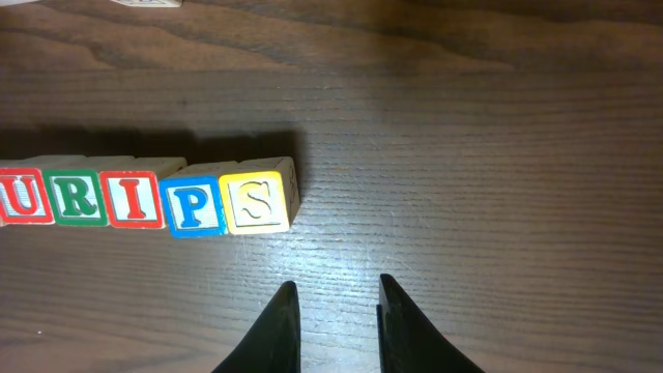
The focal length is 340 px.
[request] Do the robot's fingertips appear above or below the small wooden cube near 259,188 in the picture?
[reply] Below.
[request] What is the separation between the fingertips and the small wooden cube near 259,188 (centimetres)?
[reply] 7.3 centimetres.
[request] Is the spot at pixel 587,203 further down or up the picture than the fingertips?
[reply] Up.
